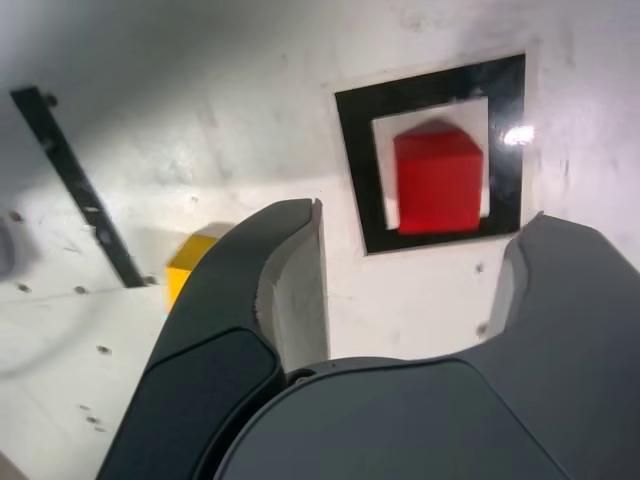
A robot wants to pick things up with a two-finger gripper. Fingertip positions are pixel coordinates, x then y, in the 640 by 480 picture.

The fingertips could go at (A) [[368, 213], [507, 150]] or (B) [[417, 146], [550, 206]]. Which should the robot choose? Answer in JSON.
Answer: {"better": "A", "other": "finger_hits_object"}

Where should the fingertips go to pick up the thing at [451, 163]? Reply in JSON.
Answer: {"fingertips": [[373, 179], [490, 169]]}

